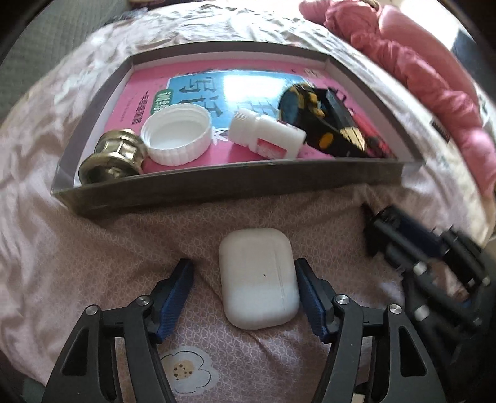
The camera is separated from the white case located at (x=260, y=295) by 9.1 centimeters.
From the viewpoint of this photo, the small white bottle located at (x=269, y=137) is 10.9 centimeters away.
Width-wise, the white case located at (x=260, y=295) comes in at 4.0 centimeters.
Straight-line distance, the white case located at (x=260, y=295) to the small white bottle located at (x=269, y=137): 9.0 centimeters.
